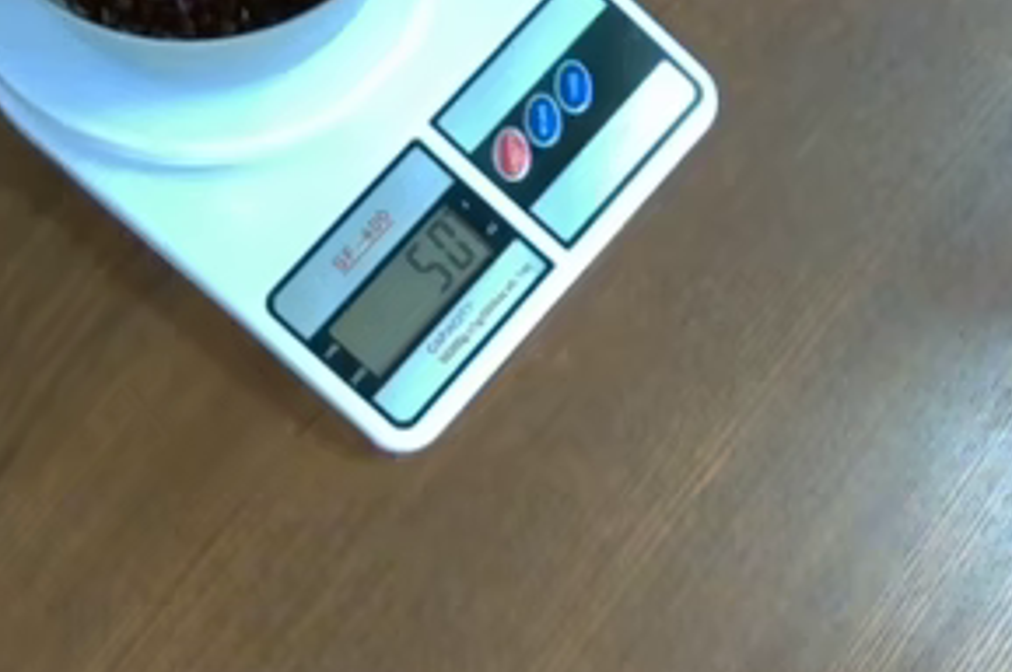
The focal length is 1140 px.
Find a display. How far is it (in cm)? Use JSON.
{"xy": [442, 257], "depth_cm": 33.2}
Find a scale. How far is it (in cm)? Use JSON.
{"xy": [386, 194], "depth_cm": 33.1}
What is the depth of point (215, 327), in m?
0.345
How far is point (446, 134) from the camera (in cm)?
33.5
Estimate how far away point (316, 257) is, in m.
0.327
